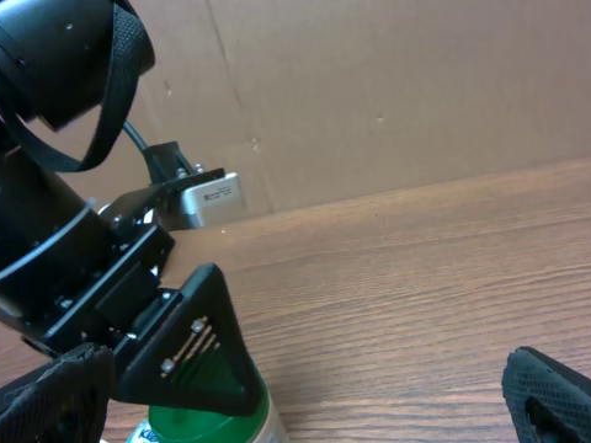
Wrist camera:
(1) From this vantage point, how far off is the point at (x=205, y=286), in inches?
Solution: Approx. 7.4 in.
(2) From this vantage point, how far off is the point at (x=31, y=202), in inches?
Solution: Approx. 6.3 in.
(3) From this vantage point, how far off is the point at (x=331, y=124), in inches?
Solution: Approx. 22.9 in.
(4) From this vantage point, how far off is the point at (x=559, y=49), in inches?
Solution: Approx. 19.5 in.
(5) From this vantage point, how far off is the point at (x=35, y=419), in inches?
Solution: Approx. 2.9 in.
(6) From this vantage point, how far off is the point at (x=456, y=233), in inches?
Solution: Approx. 18.2 in.
